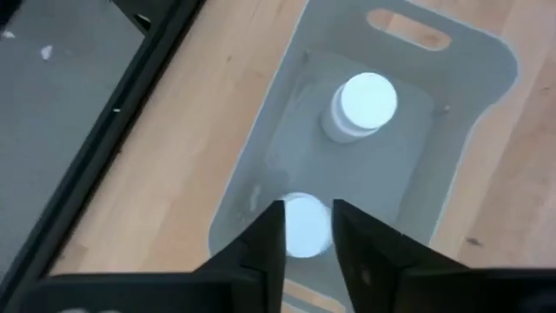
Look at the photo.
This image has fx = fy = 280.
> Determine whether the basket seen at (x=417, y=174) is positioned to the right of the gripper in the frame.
Yes.
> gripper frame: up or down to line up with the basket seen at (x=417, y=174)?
Down.
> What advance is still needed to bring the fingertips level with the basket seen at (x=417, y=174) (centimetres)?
About 12.1 centimetres.
